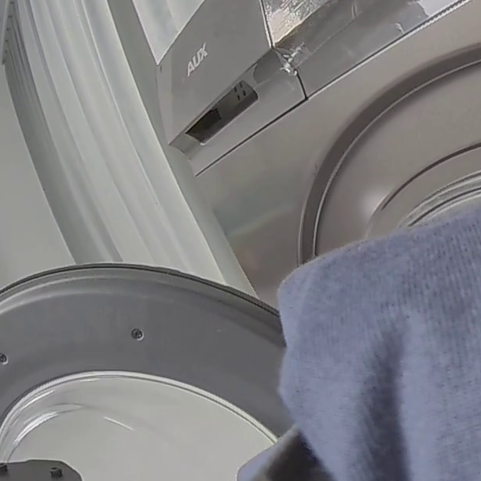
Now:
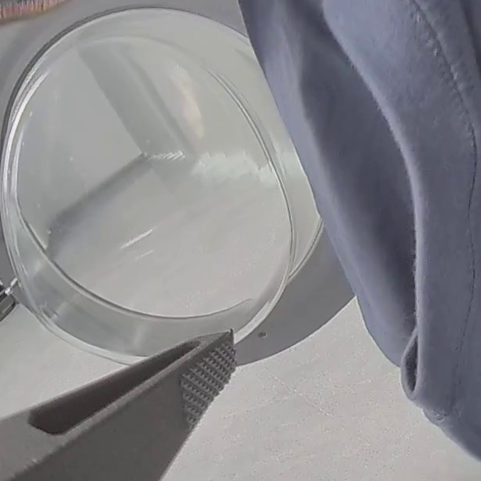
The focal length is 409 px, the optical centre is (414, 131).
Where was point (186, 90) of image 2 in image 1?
[169, 445]
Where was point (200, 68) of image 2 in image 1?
[180, 428]
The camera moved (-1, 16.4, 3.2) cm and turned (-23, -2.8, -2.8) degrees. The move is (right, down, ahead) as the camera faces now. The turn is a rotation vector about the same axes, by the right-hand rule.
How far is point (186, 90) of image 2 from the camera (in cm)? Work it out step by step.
Match in image 1: (169, 445)
Lens distortion: too large to triangulate
Depth ≈ 31.2 cm
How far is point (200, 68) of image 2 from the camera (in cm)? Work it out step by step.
Match in image 1: (180, 428)
Lens distortion: too large to triangulate
Depth ≈ 31.0 cm
